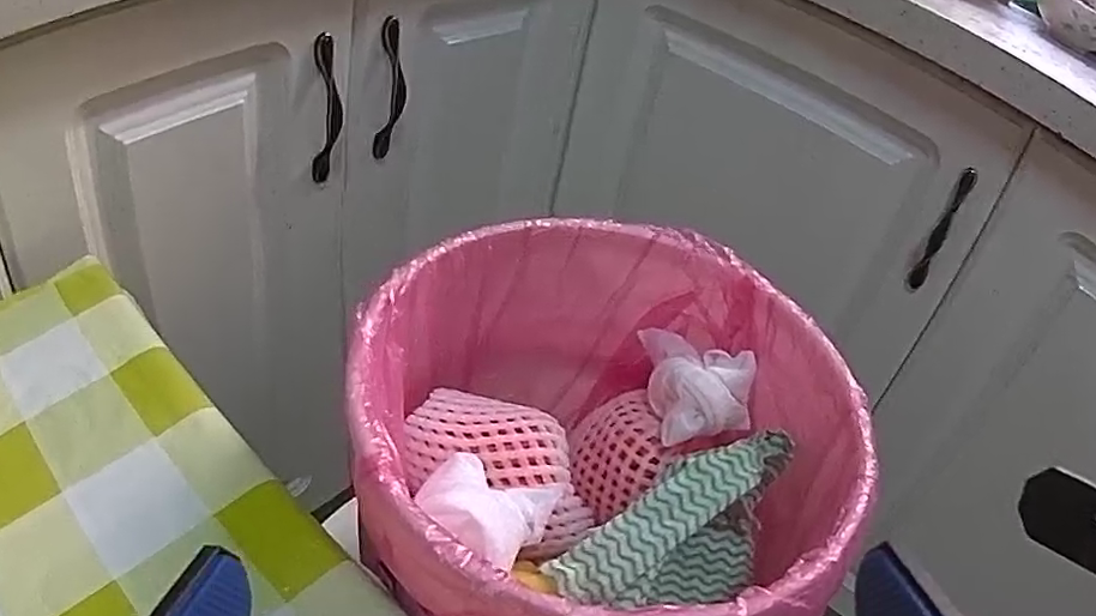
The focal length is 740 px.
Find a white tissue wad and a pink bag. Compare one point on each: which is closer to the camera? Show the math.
White tissue wad: at (699, 394), depth ≈ 36.8 cm
Pink bag: at (533, 313), depth ≈ 42.7 cm
Comparison: 36.8 < 42.7
Closer: white tissue wad
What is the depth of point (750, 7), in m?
0.61
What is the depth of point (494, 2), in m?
0.62
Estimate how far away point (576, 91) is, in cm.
79.3
